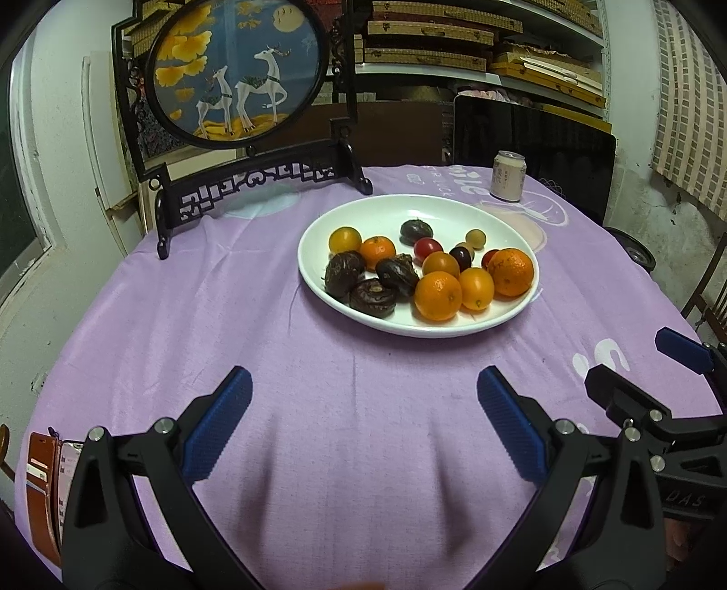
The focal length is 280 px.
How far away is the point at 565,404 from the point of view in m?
0.16

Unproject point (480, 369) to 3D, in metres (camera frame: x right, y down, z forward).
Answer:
(0.092, 0.064, 0.201)

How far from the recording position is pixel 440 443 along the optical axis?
0.520ft

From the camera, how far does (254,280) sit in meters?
0.30

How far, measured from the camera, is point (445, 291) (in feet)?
0.70

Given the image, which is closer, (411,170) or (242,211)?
(242,211)

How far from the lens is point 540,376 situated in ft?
0.61

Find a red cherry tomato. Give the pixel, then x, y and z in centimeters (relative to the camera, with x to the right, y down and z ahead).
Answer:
(427, 246), at (6.7, -4.3, 28.2)

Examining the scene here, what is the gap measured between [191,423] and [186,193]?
45.9cm

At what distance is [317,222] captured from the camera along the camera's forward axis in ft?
1.05

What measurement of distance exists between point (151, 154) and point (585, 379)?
5.567ft

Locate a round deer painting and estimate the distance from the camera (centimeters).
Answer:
[236, 73], 30.7 centimeters

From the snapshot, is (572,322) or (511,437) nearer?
(511,437)

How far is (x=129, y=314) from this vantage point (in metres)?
0.26

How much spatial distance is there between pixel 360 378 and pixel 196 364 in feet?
0.47

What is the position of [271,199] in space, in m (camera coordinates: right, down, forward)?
(-0.175, -0.170, 0.495)

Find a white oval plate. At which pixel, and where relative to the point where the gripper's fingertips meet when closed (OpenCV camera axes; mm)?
(455, 213), offset (126, -137, 230)

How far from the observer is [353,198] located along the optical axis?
1.550ft

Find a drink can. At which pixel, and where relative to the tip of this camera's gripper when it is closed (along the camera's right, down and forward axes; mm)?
(508, 175), offset (264, -240, 300)

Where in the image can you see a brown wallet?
[39,477]

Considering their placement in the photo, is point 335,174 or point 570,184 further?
point 570,184

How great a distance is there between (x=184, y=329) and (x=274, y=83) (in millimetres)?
393
